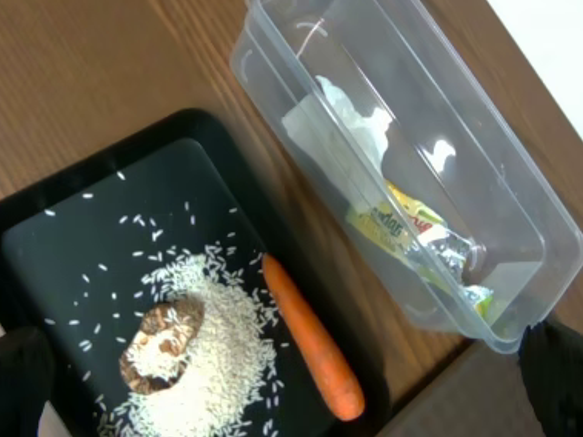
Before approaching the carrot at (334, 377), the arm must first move 34 mm to the right and 225 mm down.
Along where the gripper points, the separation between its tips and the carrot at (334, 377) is 193 mm.
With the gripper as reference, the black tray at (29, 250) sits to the left.
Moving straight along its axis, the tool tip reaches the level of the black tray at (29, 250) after 211 mm.
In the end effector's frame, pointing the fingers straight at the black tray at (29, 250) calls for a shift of 176 mm to the left and 125 mm down.
